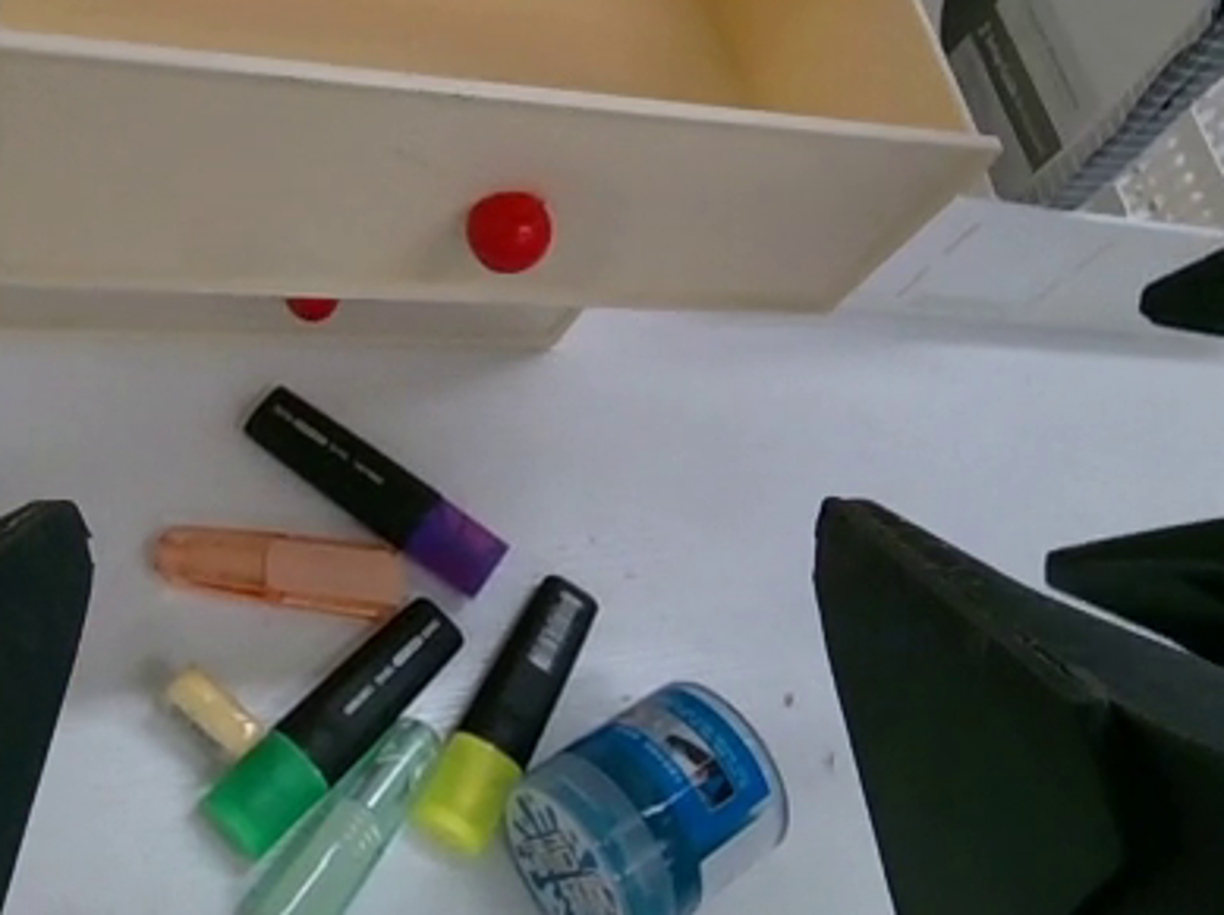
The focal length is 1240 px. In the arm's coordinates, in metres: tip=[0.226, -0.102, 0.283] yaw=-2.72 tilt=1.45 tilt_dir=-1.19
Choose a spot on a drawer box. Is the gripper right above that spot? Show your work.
Drawer box: at (287, 26)
Spot straight below the gripper: (167, 894)
Offset right in the image ≈ -0.015 m (measured in the arm's xy plane; from this camera angle, the point appears right of the landing spot)
Offset up in the image ≈ 0.185 m
Image right, in the arm's axes = (cos(yaw), sin(yaw)) = (cos(-2.72), sin(-2.72)) = (-0.912, -0.409)
Image up, in the arm's axes = (-sin(yaw), cos(yaw)) = (0.409, -0.912)
Move = offset right × image right + offset up × image up = -0.015 × (-0.912, -0.409) + 0.185 × (0.409, -0.912) = (0.089, -0.163) m
Goal = tip + move = (0.226, -0.102) + (0.089, -0.163) = (0.315, -0.265) m
Distance to move = √(0.089² + (-0.163)²) = 0.186 m
Lined up (within 0.02 m)? 0.186 ≥ 0.02, so no
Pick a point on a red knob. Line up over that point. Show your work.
Red knob: at (514, 218)
Spot straight below the gripper: (167, 894)
Offset right in the image ≈ 0.035 m
Offset up in the image ≈ 0.108 m
Image right, in the arm's axes = (cos(yaw), sin(yaw)) = (cos(-2.72), sin(-2.72)) = (-0.912, -0.409)
Image up, in the arm's axes = (-sin(yaw), cos(yaw)) = (0.409, -0.912)
Move = offset right × image right + offset up × image up = 0.035 × (-0.912, -0.409) + 0.108 × (0.409, -0.912) = (0.012, -0.113) m
Goal = tip + move = (0.226, -0.102) + (0.012, -0.113) = (0.238, -0.215) m
Distance to move = √(0.012² + (-0.113)²) = 0.114 m
Lined up to begin with (within 0.02 m)? 0.114 ≥ 0.02, so no
